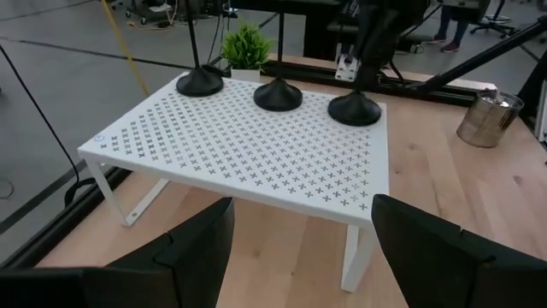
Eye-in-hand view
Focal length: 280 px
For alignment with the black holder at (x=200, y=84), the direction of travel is left.
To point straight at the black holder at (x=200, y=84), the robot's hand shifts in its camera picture up.
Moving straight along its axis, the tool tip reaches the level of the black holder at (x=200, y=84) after 303mm.
